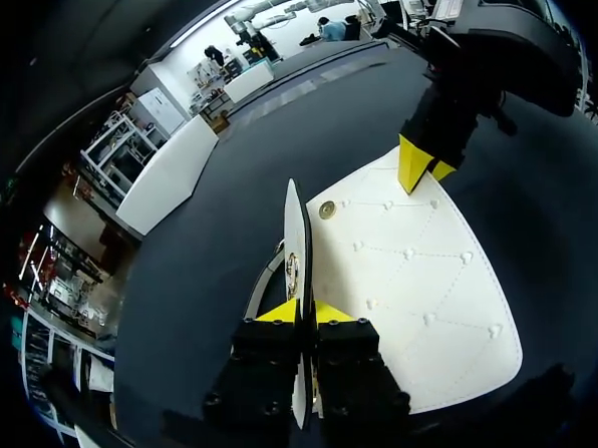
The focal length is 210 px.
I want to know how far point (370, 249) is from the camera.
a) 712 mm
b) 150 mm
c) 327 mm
b
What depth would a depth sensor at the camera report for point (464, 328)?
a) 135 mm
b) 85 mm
b
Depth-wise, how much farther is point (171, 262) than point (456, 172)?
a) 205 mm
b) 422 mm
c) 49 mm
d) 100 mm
a
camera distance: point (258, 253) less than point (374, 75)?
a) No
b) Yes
b
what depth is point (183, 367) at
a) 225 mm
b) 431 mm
a
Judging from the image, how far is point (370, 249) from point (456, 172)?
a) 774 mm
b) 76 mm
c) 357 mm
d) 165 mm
d
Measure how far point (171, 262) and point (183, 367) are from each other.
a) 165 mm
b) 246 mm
b
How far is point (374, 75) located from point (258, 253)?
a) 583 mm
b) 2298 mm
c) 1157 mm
a
